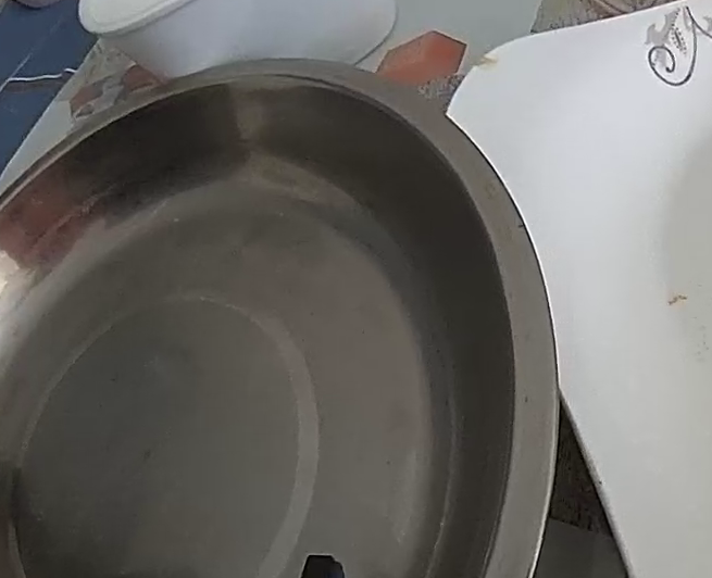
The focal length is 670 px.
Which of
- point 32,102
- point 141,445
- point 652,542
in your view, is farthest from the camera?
point 32,102

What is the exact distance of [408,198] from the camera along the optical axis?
152 mm

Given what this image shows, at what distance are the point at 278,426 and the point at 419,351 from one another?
3.8 cm

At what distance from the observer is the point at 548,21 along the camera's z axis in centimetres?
19.7

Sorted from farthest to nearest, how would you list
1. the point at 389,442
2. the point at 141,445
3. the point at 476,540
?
the point at 141,445 → the point at 389,442 → the point at 476,540

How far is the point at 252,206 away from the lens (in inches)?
7.66

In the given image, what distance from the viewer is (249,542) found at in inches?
5.60

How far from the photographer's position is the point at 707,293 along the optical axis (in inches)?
4.91

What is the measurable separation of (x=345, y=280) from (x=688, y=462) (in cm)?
9.3

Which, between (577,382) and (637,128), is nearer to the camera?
(577,382)

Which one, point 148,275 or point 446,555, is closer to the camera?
point 446,555

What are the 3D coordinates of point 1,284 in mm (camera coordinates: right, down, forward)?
(-127, -6, 216)

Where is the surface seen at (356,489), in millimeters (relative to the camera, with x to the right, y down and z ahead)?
(0, 43, 138)

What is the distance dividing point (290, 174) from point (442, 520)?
107mm

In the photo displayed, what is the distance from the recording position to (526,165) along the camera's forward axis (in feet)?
0.453

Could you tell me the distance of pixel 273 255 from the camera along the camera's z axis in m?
0.183

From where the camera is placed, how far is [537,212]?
5.22 inches

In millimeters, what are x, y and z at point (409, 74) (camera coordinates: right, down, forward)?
(16, -70, 208)

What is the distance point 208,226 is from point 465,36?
10.2cm

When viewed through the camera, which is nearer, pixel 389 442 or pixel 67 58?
pixel 389 442

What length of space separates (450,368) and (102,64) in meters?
0.270

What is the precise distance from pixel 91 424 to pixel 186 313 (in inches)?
1.71

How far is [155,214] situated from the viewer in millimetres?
211
